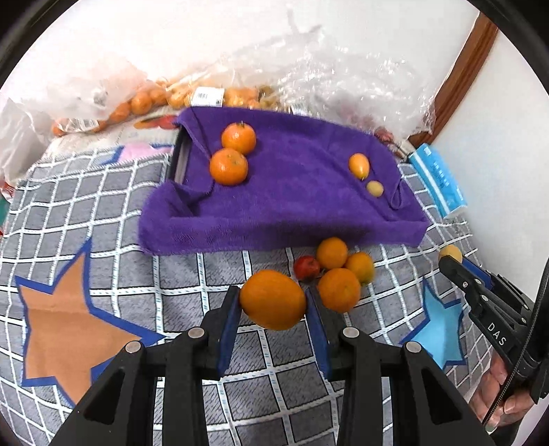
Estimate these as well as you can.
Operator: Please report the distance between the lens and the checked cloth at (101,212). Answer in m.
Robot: 0.173 m
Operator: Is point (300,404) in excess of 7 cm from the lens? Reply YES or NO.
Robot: YES
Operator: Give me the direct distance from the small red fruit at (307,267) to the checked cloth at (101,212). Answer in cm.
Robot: 21.9 cm
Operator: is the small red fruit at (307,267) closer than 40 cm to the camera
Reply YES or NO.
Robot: YES
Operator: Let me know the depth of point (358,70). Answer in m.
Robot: 0.269 m
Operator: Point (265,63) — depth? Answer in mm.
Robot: 301 mm
